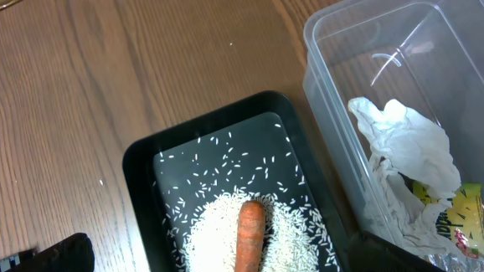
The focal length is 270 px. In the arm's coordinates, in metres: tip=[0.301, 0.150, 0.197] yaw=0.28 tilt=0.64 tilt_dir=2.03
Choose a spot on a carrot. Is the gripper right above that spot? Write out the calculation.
Carrot: at (252, 221)
Spot straight below the gripper: (239, 215)
Error right in the image: about 0.012 m
Error up in the image: about -0.006 m
Image right, in the arm's axes = (cos(yaw), sin(yaw)) = (cos(0.28), sin(0.28)) = (0.961, 0.276)
Image up, in the arm's axes = (-sin(yaw), cos(yaw)) = (-0.276, 0.961)
Move = error right * image right + error up * image up = 0.012 * (0.961, 0.276) + (-0.006) * (-0.276, 0.961) = (0.013, -0.002) m
New position = tip + move = (0.301, 0.150) + (0.013, -0.002) = (0.314, 0.148) m
Distance to move = sqrt(0.013^2 + (-0.002)^2) = 0.013 m
Lined up (within 0.02 m)? 0.013 < 0.02, so yes
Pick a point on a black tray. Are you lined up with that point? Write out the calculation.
Black tray: at (157, 172)
Spot straight below the gripper: (239, 215)
Error right in the image: about -0.097 m
Error up in the image: about 0.046 m
Image right, in the arm's axes = (cos(yaw), sin(yaw)) = (cos(0.28), sin(0.28)) = (0.961, 0.276)
Image up, in the arm's axes = (-sin(yaw), cos(yaw)) = (-0.276, 0.961)
Move = error right * image right + error up * image up = -0.097 * (0.961, 0.276) + 0.046 * (-0.276, 0.961) = (-0.106, 0.017) m
New position = tip + move = (0.301, 0.150) + (-0.106, 0.017) = (0.195, 0.167) m
Distance to move = sqrt((-0.106)^2 + 0.017^2) = 0.107 m
Lined up (within 0.02 m)? 0.107 >= 0.02, so no
